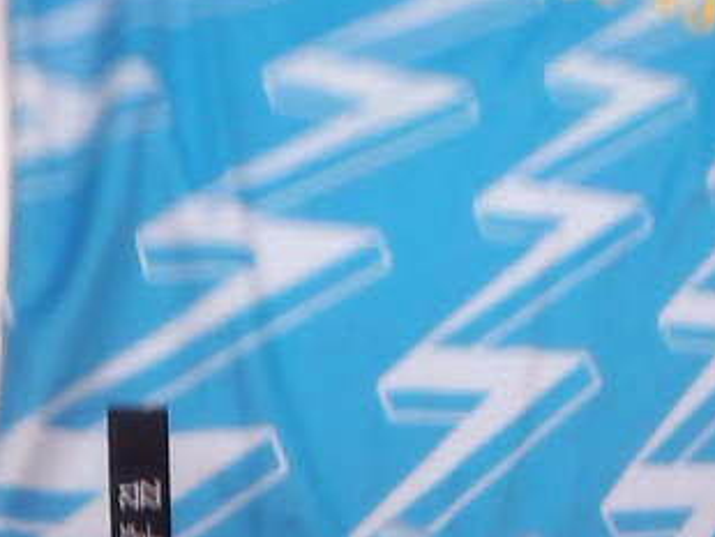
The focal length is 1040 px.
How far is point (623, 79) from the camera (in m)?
0.485
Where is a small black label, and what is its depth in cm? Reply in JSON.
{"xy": [139, 510], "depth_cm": 27.5}
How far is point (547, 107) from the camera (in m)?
0.444
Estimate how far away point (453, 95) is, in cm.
41.6
